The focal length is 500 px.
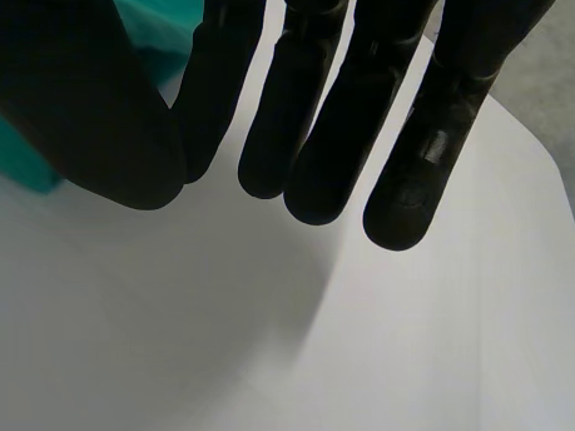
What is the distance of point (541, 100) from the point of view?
0.586 meters

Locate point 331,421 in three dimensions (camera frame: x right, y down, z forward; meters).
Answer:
(0.013, 0.061, 0.146)

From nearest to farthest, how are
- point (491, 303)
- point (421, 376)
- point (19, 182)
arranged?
1. point (19, 182)
2. point (421, 376)
3. point (491, 303)

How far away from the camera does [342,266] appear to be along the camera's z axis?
0.195m

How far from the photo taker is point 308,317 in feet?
0.543

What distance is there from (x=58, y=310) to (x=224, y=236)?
6.3 cm

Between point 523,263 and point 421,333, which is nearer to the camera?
point 421,333

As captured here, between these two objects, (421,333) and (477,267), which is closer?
(421,333)

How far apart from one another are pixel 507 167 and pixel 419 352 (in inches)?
11.47

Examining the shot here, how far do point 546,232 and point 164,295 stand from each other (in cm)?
34.7

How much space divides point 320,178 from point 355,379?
0.077 meters

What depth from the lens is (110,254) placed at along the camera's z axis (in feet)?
0.428

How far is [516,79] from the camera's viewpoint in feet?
1.911

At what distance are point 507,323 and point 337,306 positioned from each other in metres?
0.124

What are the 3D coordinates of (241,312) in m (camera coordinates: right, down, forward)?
(-0.014, 0.029, 0.148)

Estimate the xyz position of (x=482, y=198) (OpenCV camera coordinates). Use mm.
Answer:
(131, -11, 345)

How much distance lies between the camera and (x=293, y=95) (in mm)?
135

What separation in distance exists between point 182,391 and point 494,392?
14.9 cm

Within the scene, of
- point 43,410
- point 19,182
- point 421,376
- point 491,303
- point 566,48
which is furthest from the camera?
point 566,48

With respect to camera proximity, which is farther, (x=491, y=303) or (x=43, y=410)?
(x=491, y=303)

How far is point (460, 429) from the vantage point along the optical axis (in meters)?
0.183

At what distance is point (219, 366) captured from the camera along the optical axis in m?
0.132

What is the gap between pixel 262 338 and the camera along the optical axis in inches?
5.79
